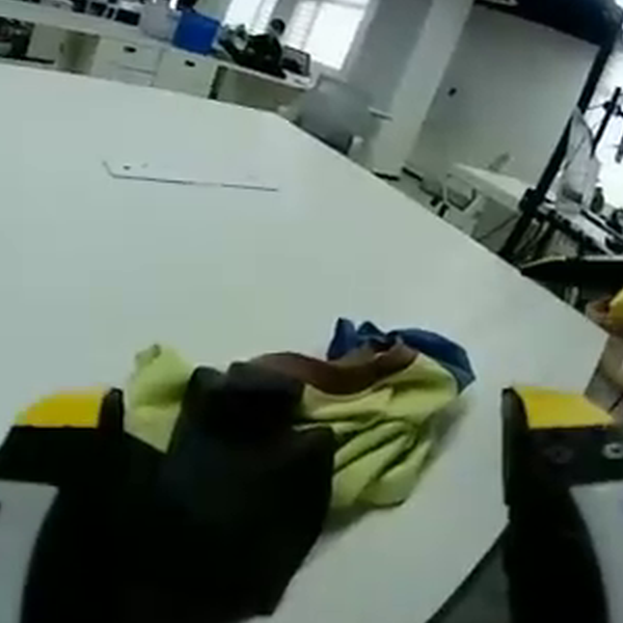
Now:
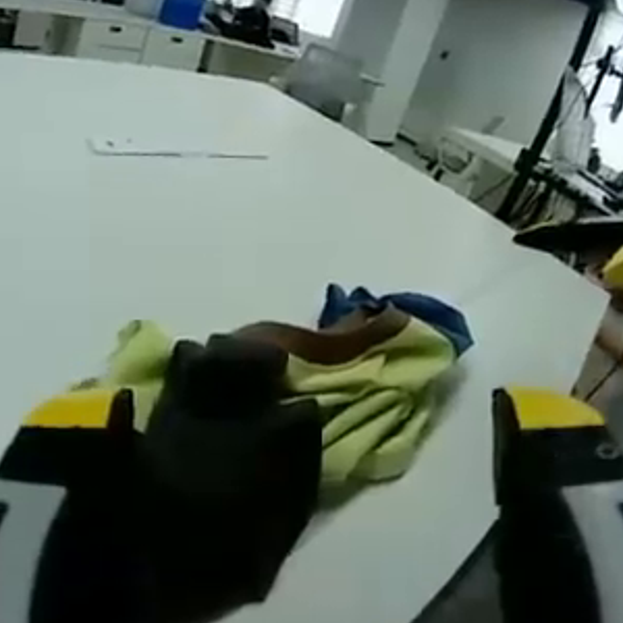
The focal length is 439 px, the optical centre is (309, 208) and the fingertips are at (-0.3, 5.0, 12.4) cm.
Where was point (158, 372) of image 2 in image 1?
[176, 396]
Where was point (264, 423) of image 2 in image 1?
[279, 447]
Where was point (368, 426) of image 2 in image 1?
[375, 454]
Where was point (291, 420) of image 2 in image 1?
[306, 446]
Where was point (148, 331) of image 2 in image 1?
[167, 356]
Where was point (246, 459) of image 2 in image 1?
[262, 480]
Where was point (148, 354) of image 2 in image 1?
[166, 378]
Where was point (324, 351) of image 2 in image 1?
[335, 382]
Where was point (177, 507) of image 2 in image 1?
[195, 523]
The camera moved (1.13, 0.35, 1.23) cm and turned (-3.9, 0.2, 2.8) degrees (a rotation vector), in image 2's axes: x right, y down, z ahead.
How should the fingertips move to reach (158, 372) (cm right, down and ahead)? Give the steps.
Match in image 1: (176, 396)
Lens distortion: noticeable, but triangulation still works here
Corrected for the turn = (176, 396) rotated by (3.9, -0.2, -2.8) degrees = (186, 368)
Parallax in x = 186 - 158 = 28 px
Pixels from centre = 186 - 309 = -123 px
Depth = (focal length * move right - pixels from centre * move ahead) / parallax = (439 * 1.13 - (-123) * 1.23) / 28 = (496.07 - (-151.29)) / 28 = 647.36 / 28 = 23.1 cm
Right of the camera ~ -8.7 cm
Down from the camera ~ 9.5 cm
Offset = (right, down, depth) - fingertips = (-8.7, 9.5, 23.1) - (-0.3, 5.0, 12.4) = (-8.4, 4.5, 10.7) cm
Would the fingertips close on that exact spot? no
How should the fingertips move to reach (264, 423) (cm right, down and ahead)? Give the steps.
Match in image 1: (279, 447)
Lens distortion: too large to triangulate
Depth ~ 19.1 cm
Right of the camera ~ -2.1 cm
Down from the camera ~ 10.2 cm
Offset = (right, down, depth) - fingertips = (-2.1, 10.2, 19.1) - (-0.3, 5.0, 12.4) = (-1.8, 5.2, 6.7) cm
Would the fingertips close on that exact spot? no
